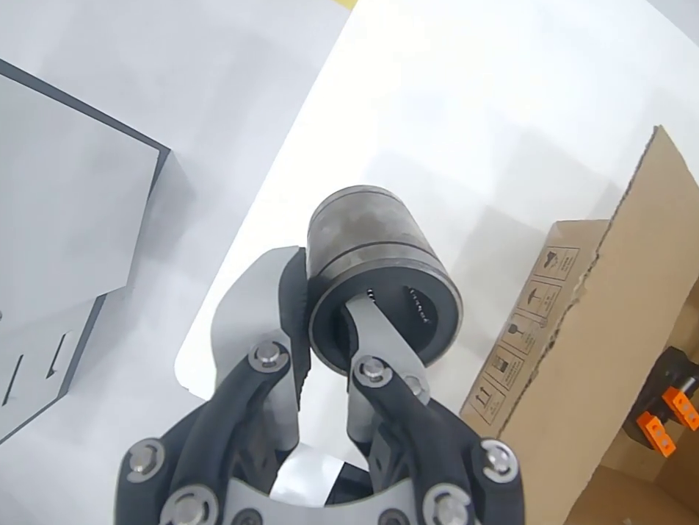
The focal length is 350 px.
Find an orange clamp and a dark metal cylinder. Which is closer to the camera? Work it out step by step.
Orange clamp: pixel (649, 422), depth ≈ 35.1 cm
Dark metal cylinder: pixel (365, 241), depth ≈ 12.3 cm
Comparison: 12.3 < 35.1
Closer: dark metal cylinder
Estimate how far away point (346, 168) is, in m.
0.341
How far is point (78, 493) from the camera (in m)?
1.022
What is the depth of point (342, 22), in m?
0.868
